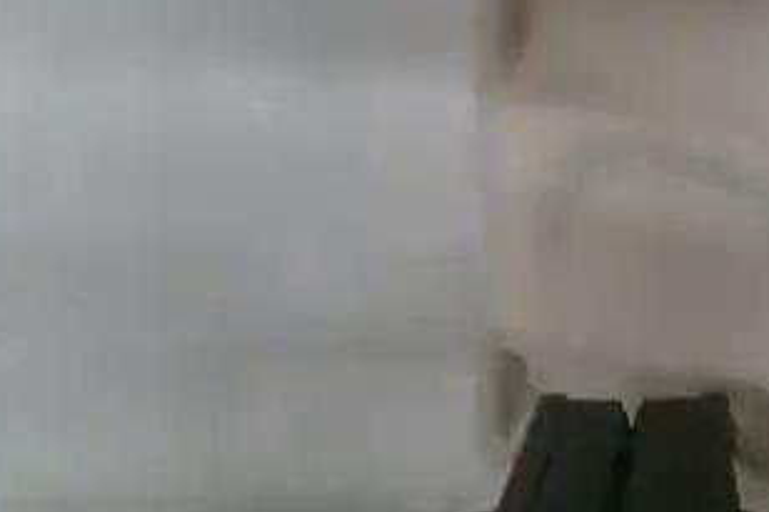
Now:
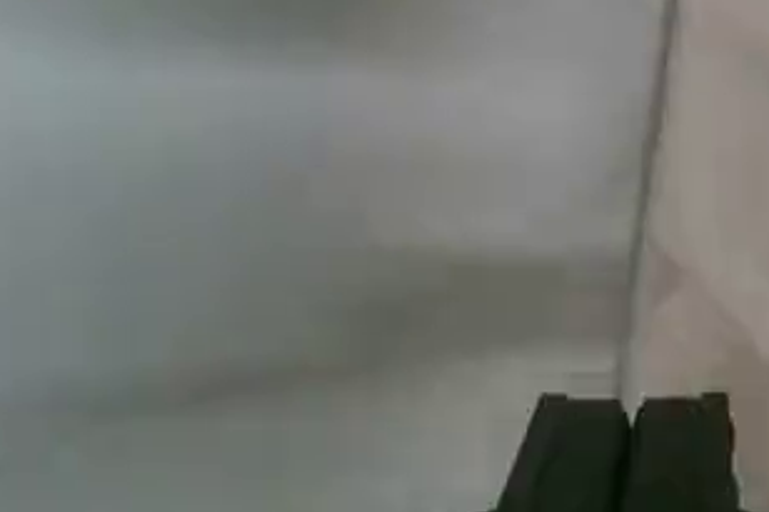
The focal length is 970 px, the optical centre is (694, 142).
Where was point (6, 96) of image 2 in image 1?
[487, 146]
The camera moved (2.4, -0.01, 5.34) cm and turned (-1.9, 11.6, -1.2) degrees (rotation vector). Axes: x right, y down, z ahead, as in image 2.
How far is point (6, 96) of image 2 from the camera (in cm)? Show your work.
Match in image 1: (487, 146)
Lens distortion: too large to triangulate
Estimated depth: about 16.9 cm
